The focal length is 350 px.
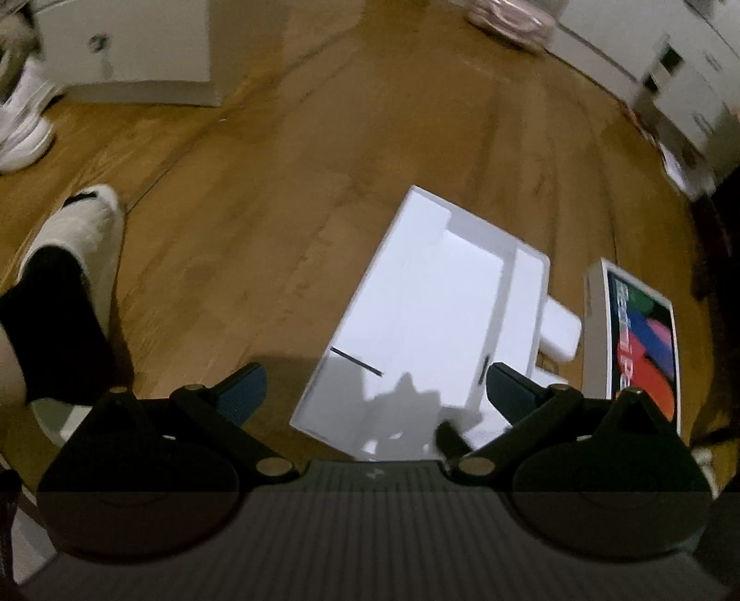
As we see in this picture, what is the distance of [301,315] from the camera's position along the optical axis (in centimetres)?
28.3

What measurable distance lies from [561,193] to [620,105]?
32.54 inches

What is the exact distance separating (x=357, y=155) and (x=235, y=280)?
8.25 inches

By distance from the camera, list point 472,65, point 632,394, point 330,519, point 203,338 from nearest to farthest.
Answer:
point 330,519
point 632,394
point 203,338
point 472,65

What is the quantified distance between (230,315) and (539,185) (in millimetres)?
444

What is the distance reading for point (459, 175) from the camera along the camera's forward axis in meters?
0.408

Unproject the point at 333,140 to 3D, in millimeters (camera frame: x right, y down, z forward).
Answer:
(-55, -191, 388)

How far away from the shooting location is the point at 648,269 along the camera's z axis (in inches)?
17.42

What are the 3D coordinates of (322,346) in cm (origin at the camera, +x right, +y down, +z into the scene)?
(-4.6, 4.1, 27.7)

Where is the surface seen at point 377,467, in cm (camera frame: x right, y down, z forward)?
(0.0, 3.5, 6.4)

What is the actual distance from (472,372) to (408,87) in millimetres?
457

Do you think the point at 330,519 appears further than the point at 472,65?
No

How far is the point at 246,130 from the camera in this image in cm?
36.7

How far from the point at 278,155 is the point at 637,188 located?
707 millimetres

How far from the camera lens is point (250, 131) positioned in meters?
0.368

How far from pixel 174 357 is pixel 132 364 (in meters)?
0.041

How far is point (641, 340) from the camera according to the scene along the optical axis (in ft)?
1.048

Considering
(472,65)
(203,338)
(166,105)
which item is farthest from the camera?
(472,65)

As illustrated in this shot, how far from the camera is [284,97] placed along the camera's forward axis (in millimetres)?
412

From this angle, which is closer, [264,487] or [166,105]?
[264,487]

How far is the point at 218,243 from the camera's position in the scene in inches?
11.65

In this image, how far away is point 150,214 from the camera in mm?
294

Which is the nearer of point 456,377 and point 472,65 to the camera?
point 456,377
